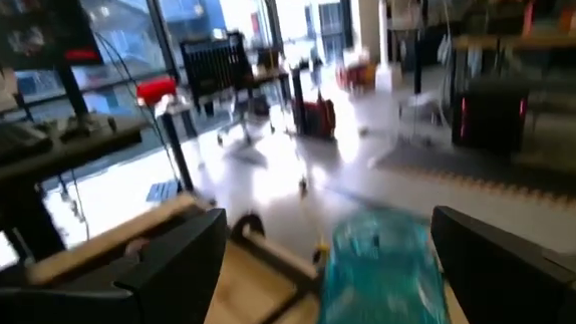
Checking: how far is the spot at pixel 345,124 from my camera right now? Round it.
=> 380 cm
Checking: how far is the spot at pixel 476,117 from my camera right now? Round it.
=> 253 cm
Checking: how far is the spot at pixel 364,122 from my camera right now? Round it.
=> 371 cm
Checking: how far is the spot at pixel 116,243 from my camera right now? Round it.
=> 67 cm
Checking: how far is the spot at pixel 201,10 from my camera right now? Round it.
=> 378 cm
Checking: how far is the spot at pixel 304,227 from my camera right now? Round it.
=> 212 cm
